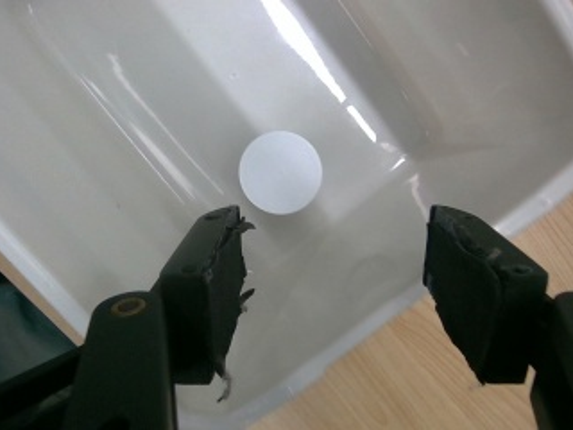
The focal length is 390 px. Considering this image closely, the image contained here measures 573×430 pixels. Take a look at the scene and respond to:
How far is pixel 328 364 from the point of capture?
0.424ft

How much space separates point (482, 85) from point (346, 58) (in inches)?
3.28

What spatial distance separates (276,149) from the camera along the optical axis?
7.36 inches

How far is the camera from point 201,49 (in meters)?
0.229

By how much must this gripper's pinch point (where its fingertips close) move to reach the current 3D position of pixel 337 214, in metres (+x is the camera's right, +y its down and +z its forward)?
(0.018, -0.007, 0.131)

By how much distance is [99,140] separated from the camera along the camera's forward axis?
0.218 meters

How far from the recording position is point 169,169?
0.241 meters

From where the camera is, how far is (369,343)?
0.262 metres

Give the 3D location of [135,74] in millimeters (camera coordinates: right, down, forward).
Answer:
(-89, -83, 232)

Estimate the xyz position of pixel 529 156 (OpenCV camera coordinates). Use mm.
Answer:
(88, -21, 137)

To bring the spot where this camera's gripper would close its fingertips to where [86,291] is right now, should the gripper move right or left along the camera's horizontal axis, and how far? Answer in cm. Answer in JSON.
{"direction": "left", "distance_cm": 8.1}

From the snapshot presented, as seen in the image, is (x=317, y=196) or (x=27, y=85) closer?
(x=27, y=85)

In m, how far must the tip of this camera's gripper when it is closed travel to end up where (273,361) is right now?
0.063

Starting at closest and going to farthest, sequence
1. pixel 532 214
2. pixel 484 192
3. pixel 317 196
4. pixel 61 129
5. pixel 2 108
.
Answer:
pixel 532 214
pixel 484 192
pixel 2 108
pixel 61 129
pixel 317 196

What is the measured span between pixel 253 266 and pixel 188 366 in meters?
0.173

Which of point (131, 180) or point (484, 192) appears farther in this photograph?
point (131, 180)

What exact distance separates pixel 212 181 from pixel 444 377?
207mm

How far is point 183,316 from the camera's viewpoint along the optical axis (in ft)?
0.245

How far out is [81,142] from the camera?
201 mm

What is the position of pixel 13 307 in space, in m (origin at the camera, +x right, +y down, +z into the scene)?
(-0.263, 0.089, 0.385)

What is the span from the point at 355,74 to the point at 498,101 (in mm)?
89

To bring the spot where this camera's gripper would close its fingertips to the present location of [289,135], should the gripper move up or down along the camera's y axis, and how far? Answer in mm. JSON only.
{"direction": "up", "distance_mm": 44}

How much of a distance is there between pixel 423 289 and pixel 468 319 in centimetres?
4.5

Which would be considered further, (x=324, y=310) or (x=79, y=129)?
(x=79, y=129)

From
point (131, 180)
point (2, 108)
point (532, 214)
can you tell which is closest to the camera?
point (532, 214)

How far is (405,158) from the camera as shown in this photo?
0.779ft

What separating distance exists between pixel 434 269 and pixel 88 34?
234 mm
